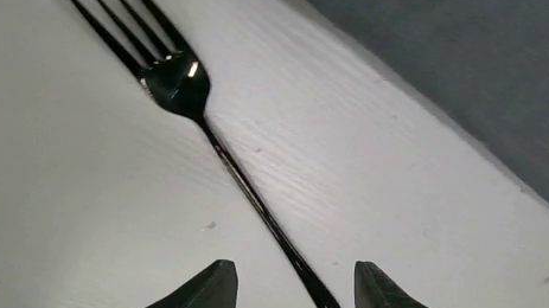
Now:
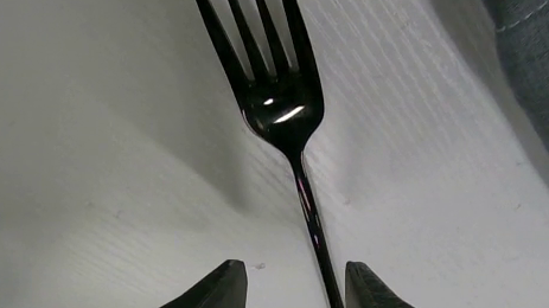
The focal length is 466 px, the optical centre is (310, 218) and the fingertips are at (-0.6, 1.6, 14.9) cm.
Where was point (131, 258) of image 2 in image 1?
[112, 246]
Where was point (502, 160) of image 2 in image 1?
[362, 81]
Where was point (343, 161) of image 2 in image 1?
[241, 116]
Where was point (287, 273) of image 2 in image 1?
[237, 227]
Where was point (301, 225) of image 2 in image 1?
[231, 181]
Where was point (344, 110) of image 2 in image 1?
[225, 74]
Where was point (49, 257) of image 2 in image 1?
[46, 262]
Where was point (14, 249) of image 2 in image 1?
[17, 262]
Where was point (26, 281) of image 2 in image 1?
[33, 290]
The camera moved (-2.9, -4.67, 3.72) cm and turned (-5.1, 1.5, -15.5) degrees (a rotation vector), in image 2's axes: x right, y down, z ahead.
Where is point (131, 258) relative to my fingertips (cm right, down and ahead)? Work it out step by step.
Match in image 1: (112, 246)
Lens distortion: small
Without the rotation = (112, 246) rotated by (5.1, -1.5, 15.5) degrees = (102, 149)
Shift in y = 149 − 258 = -109 px
Pixels from centre = 149 − 218 = -69 px
Depth = (focal length × move down − pixels from centre × move ahead) ÷ shift = (466 × (-4.67) − (-69) × 3.72) ÷ (-109) = (-2176.22 − (-256.68)) ÷ (-109) = -1919.54 ÷ (-109) = 17.6 cm
Right of the camera = (x − centre x) × depth ÷ focal length = (131 − 310) × 17.6 ÷ 466 = -6.8 cm
Down from the camera = (y − centre y) × depth ÷ focal length = (258 − 218) × 17.6 ÷ 466 = 1.5 cm
Offset = (right, down, depth) − fingertips = (-6.8, 1.5, 17.6) − (-0.6, 1.6, 14.9) = (-6.2, -0.1, 2.7) cm
Is that point where the fingertips would close? no
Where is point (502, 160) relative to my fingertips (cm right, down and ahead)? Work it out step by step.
Match in image 1: (362, 81)
Lens distortion: small
Without the rotation = (362, 81) rotated by (5.1, -1.5, 15.5) degrees = (392, 54)
Shift in x = 392 − 502 = -110 px
Pixels from centre = 392 − 310 = 82 px
Depth = (focal length × move right − pixels from centre × move ahead) ÷ shift = (466 × (-2.9) − 82 × 3.72) ÷ (-110) = (-1351.4 − 305.04) ÷ (-110) = -1656.44 ÷ (-110) = 15.1 cm
Right of the camera = (x − centre x) × depth ÷ focal length = (502 − 310) × 15.1 ÷ 466 = 6.2 cm
Down from the camera = (y − centre y) × depth ÷ focal length = (160 − 218) × 15.1 ÷ 466 = -1.9 cm
Offset = (right, down, depth) − fingertips = (6.2, -1.9, 15.1) − (-0.6, 1.6, 14.9) = (6.8, -3.5, 0.2) cm
Is that point where the fingertips would close? no
